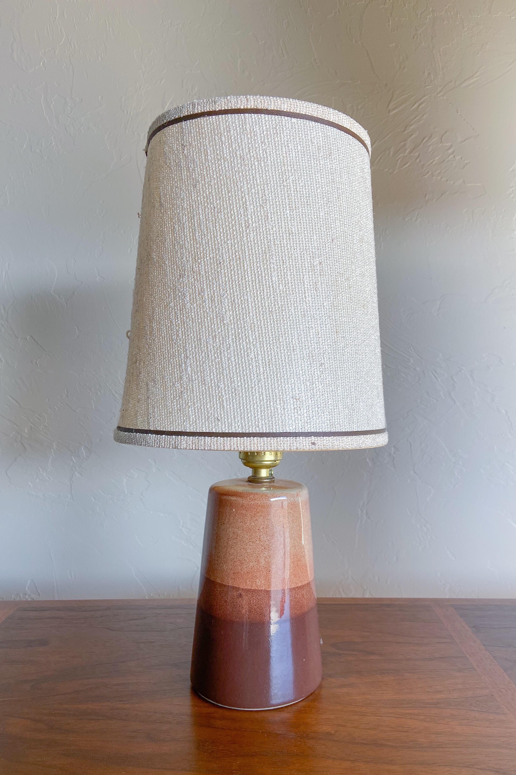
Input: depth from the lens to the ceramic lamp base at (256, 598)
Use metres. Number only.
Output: 0.659
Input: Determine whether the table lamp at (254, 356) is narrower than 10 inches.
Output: yes
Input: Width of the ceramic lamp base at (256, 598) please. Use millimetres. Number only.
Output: 110
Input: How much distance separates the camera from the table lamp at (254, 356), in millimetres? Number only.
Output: 578
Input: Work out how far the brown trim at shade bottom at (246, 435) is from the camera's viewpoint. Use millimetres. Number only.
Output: 573
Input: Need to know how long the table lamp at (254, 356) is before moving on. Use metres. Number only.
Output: 0.518
